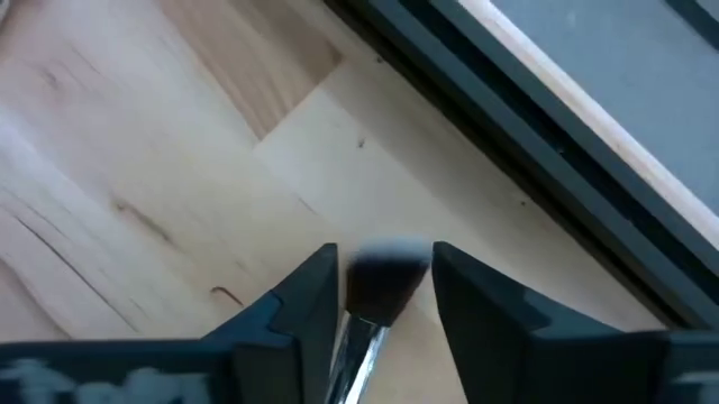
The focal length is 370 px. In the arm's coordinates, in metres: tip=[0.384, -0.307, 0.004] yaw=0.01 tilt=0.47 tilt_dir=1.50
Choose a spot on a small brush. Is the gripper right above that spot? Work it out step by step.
Small brush: at (390, 263)
Spot straight below the gripper: (393, 260)
Offset right in the picture ≈ -0.001 m
Offset up in the picture ≈ -0.001 m
Picture right, in the arm's axes = (cos(yaw), sin(yaw)) = (cos(0.01), sin(0.01)) = (1.000, 0.010)
Picture up, in the arm's axes = (-sin(yaw), cos(yaw)) = (-0.010, 1.000)
Move = offset right × picture right + offset up × picture up = -0.001 × (1.000, 0.010) + (-0.001) × (-0.010, 1.000) = (-0.001, -0.001) m
Target = tip + move = (0.384, -0.307) + (-0.001, -0.001) = (0.383, -0.308) m
Distance to move = √((-0.001)² + (-0.001)²) = 0.001 m
Lined up (within 0.02 m)? 0.001 < 0.02, so yes
